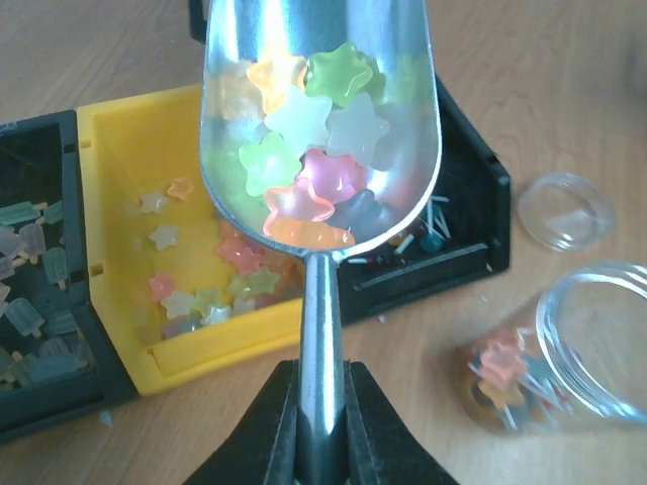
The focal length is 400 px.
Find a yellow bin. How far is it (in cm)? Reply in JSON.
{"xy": [137, 141], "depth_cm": 27.5}
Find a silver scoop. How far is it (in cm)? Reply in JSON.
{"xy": [387, 29], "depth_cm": 11.5}
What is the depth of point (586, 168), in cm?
34.4
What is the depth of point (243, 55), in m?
0.114
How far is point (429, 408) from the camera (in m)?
0.247
